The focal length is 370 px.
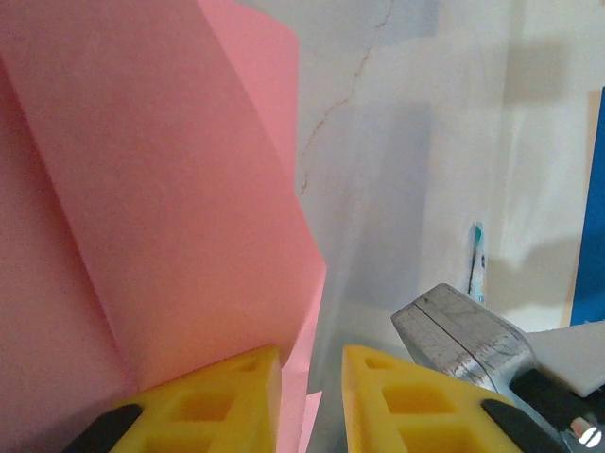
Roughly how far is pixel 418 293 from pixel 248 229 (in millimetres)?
185

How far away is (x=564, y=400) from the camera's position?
8.5 cm

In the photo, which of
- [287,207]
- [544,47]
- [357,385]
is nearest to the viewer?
[357,385]

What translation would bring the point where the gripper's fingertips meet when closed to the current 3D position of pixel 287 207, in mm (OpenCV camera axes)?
(-6, -40, 6)

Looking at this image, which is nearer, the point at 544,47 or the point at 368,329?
the point at 368,329

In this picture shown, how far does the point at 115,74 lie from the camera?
0.200ft

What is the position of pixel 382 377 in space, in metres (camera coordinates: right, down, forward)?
(0.015, 0.030, 0.072)

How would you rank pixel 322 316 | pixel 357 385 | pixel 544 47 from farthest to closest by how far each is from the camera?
pixel 544 47
pixel 322 316
pixel 357 385

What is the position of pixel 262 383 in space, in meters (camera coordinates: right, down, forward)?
(-0.008, 0.030, 0.071)

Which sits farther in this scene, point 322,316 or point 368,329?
point 368,329

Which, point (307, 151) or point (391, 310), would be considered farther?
point (391, 310)

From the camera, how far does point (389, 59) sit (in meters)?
0.163

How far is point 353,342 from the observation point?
6.26 inches

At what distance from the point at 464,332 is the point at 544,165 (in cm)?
60.9

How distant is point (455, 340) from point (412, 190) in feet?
0.399

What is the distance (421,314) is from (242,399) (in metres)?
0.072

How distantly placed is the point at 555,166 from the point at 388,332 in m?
0.544

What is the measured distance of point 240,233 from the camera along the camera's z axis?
8.4 cm

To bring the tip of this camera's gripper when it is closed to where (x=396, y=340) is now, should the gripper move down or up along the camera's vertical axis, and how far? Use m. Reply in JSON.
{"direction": "down", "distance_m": 0.030}

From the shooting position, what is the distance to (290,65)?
0.102 meters

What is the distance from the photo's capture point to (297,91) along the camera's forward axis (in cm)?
10.6

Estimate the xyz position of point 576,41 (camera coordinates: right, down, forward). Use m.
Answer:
(0.411, -0.279, 0.554)

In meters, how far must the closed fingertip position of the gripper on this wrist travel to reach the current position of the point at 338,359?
0.060

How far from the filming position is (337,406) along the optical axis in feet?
0.497

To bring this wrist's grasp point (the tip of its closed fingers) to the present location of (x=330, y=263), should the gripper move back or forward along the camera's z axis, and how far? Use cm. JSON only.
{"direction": "forward", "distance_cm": 4.0}

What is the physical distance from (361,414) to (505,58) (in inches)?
24.17

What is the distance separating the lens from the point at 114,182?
6.0cm
